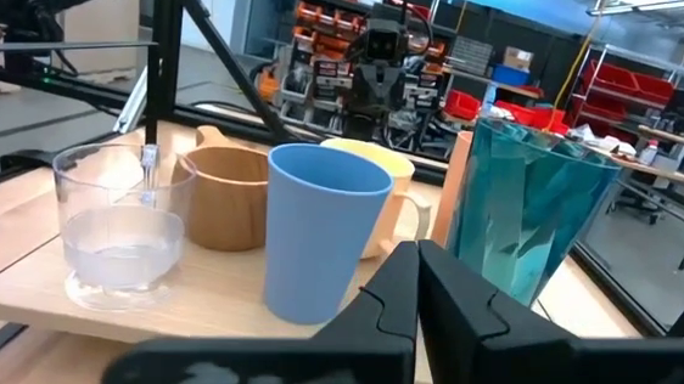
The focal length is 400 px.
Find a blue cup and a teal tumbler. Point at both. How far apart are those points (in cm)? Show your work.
Blue cup: pixel (314, 248), depth: about 23.6 cm
Teal tumbler: pixel (538, 180), depth: about 21.5 cm
Gap in the image plane: about 13.2 cm
Depth gap = 23.6 - 21.5 = 2.1 cm
Straight-line distance = sqrt(gap in the image plane^2 + depth gap^2) = sqrt(13.2^2 + 2.1^2) = 13.4 cm
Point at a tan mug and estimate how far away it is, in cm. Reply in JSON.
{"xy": [226, 213], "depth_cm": 30.2}
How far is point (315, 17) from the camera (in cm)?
222.2
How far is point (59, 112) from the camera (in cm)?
285.2
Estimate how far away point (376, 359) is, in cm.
3.5
